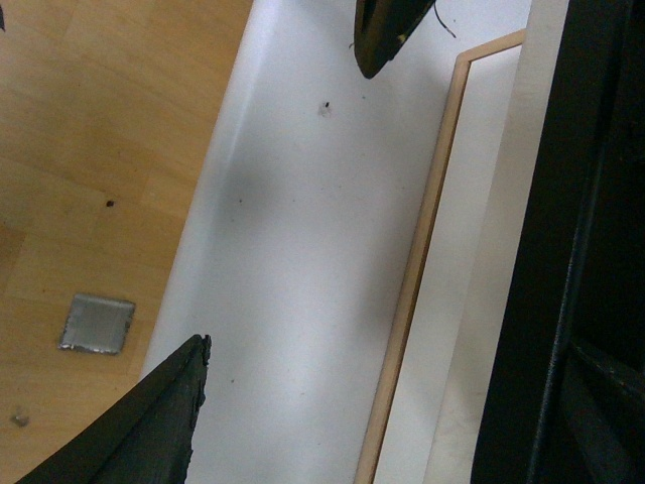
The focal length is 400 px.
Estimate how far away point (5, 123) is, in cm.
74.8
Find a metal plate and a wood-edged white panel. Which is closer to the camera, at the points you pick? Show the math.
Metal plate: at (96, 323), depth ≈ 80.4 cm
Wood-edged white panel: at (454, 253), depth ≈ 26.6 cm
Comparison: 26.6 < 80.4
Closer to the camera: wood-edged white panel
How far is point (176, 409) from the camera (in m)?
0.08
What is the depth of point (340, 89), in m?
0.27
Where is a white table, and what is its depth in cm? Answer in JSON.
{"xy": [303, 202], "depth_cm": 25.9}
